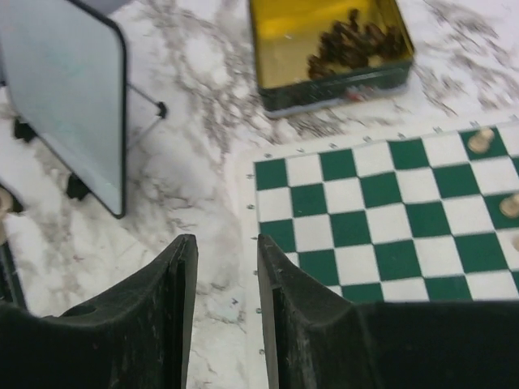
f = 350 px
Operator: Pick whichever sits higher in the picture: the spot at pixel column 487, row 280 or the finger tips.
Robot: the finger tips
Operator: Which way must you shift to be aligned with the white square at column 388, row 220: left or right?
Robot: right
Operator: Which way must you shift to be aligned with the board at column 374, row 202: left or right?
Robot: right
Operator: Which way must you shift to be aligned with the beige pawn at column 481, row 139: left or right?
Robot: right
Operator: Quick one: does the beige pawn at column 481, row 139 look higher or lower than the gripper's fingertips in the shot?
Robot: higher
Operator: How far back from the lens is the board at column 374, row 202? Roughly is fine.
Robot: approx. 362 mm
